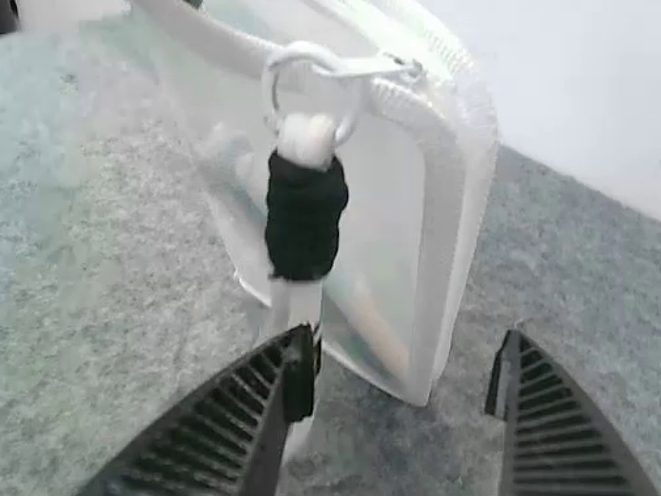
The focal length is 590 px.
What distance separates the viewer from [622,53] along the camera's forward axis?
0.43 meters

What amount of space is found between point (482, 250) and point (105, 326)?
0.22 m

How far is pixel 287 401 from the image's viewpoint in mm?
121

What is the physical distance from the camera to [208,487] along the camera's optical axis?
85 mm

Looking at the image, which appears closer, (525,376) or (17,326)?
(525,376)

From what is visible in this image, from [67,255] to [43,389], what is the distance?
0.288 ft

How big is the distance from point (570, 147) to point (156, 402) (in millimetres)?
389

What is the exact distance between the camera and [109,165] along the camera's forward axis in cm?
39.6

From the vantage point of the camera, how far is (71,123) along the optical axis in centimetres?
42.8

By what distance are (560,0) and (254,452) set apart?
458mm

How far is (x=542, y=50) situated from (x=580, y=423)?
44.6cm

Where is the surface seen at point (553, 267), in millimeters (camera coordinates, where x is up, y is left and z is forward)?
(-12, -138, 361)

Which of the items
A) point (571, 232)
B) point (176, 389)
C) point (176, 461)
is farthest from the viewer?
point (571, 232)

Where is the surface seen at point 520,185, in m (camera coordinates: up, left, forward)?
(0.045, -0.137, 0.417)

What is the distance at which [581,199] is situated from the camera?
414mm

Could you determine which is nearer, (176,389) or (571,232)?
(176,389)

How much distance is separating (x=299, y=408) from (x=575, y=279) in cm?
27.8

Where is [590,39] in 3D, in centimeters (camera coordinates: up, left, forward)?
(16.2, -20.3, 44.5)

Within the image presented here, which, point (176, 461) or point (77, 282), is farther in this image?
point (77, 282)

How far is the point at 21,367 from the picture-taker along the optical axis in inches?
11.14

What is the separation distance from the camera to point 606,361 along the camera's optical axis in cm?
31.3

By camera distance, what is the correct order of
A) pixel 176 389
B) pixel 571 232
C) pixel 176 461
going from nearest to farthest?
pixel 176 461 < pixel 176 389 < pixel 571 232

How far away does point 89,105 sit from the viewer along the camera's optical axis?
446 mm
